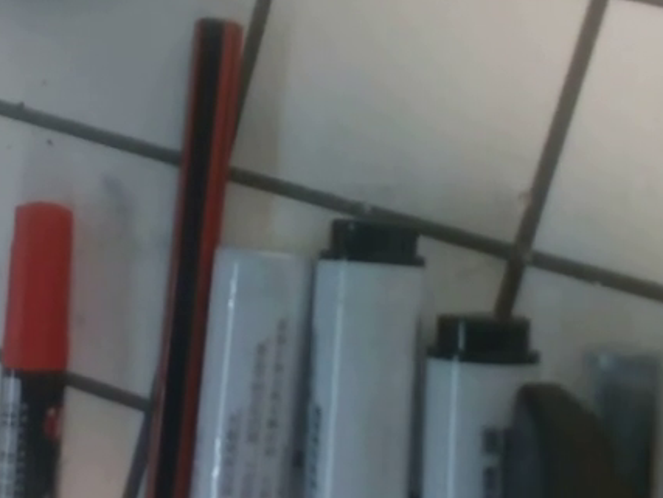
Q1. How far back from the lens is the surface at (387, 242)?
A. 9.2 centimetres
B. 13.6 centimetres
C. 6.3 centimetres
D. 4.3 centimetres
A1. B. 13.6 centimetres

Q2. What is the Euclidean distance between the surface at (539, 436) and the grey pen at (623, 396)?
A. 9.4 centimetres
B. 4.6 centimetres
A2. B. 4.6 centimetres

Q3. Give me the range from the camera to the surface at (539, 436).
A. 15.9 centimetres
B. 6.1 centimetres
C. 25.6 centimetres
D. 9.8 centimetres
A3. D. 9.8 centimetres

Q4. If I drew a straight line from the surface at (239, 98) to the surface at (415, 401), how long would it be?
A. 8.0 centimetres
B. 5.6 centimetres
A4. B. 5.6 centimetres

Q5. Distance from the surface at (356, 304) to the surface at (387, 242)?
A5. 1.0 centimetres

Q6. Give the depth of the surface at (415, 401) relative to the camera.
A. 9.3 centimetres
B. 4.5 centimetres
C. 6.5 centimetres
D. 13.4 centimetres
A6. D. 13.4 centimetres

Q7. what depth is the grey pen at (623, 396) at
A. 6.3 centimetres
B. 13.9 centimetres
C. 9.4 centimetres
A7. B. 13.9 centimetres

